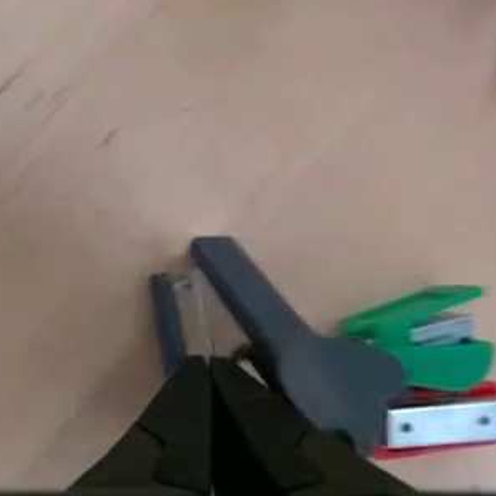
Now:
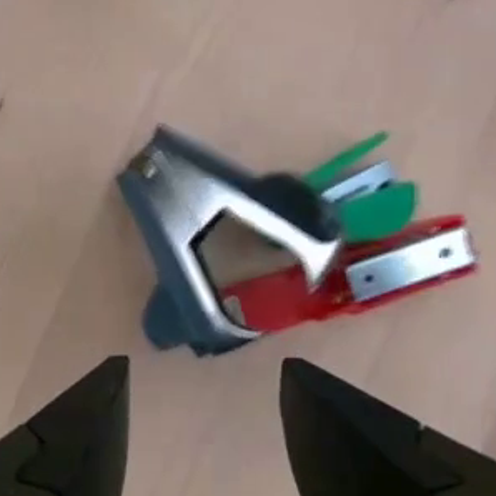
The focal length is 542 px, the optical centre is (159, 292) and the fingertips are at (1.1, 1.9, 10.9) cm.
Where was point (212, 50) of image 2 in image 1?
[331, 155]
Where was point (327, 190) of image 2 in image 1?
[412, 328]
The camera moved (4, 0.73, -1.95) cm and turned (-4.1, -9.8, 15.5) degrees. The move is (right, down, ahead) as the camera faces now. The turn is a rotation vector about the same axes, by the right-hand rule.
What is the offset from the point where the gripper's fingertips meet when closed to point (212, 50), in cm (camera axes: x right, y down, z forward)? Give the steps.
In image 1: (331, 155)
Lens distortion: small
Corrected for the turn = (331, 155) rotated by (4.1, 9.8, -15.5) degrees = (391, 44)
Parallax in x = 391 - 212 = 179 px
Pixels from centre = 391 - 159 = 232 px
Depth = (focal length × move right - pixels from centre × move ahead) / parallax = (542 × 4 - 232 × (-1.95)) / 179 = (2168 - (-452.4)) / 179 = 2620.4 / 179 = 14.6 cm
Right of the camera = (x - centre x) × depth / focal length = (212 - 159) × 14.6 / 542 = 1.4 cm
Down from the camera = (y - centre y) × depth / focal length = (50 - 292) × 14.6 / 542 = -6.5 cm
From the fingertips = (right, down, depth) - fingertips = (1.4, -6.5, 14.6) - (1.1, 1.9, 10.9) = (0.3, -8.4, 3.7) cm
Is that point where the fingertips would close? no
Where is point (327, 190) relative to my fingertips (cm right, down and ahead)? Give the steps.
In image 1: (412, 328)
Lens distortion: small
Corrected for the turn = (412, 328) rotated by (4.1, 9.8, -15.5) degrees = (531, 202)
Parallax in x = 531 - 327 = 204 px
Pixels from centre = 531 - 159 = 372 px
Depth = (focal length × move right - pixels from centre × move ahead) / parallax = (542 × 4 - 372 × (-1.95)) / 204 = (2168 - (-725.4)) / 204 = 2893.4 / 204 = 14.2 cm
Right of the camera = (x - centre x) × depth / focal length = (327 - 159) × 14.2 / 542 = 4.4 cm
Down from the camera = (y - centre y) × depth / focal length = (190 - 292) × 14.2 / 542 = -2.7 cm
From the fingertips = (right, down, depth) - fingertips = (4.4, -2.7, 14.2) - (1.1, 1.9, 10.9) = (3.3, -4.6, 3.3) cm
Is that point where the fingertips would close? no
